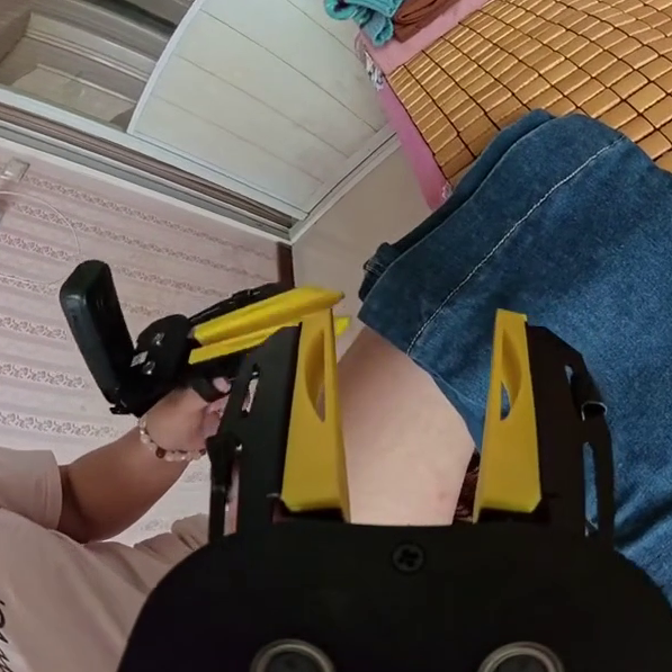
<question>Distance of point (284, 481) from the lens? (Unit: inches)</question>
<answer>2.8 inches</answer>
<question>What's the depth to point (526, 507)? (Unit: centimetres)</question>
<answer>5.3 centimetres</answer>
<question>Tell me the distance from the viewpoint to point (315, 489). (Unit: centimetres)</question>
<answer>6.7 centimetres</answer>
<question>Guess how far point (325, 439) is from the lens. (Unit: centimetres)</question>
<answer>7.6 centimetres</answer>
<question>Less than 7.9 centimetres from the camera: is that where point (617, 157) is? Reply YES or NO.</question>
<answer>NO</answer>
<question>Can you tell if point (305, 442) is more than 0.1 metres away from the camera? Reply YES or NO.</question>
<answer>NO</answer>
